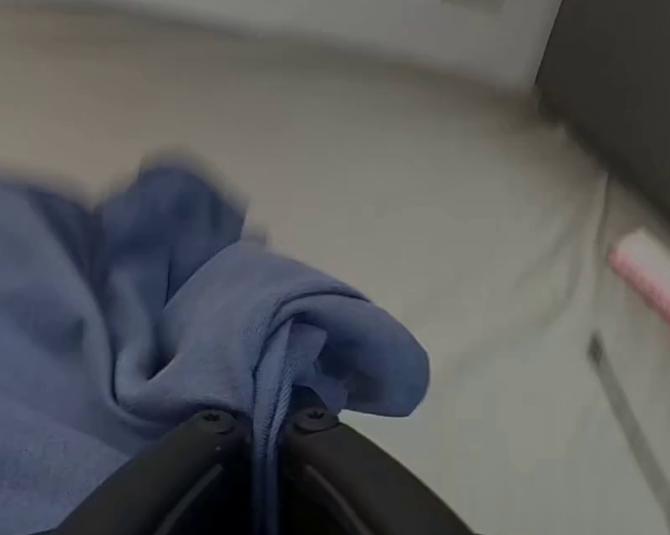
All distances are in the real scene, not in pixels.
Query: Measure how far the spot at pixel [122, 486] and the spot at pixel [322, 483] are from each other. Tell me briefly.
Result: That's roughly 35 mm.
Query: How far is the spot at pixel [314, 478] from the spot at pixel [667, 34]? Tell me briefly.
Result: Around 1053 mm.
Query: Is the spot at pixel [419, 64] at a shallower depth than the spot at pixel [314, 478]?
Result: no
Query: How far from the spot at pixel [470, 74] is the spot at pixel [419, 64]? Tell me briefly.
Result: Looks like 156 mm.
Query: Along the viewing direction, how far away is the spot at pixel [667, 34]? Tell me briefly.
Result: Somewhere near 727 mm.
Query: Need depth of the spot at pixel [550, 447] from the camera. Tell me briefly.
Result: Approximately 365 mm.
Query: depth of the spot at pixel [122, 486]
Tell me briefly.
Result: Somewhere near 72 mm.
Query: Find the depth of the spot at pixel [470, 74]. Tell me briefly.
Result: The spot at pixel [470, 74] sits about 1219 mm away.
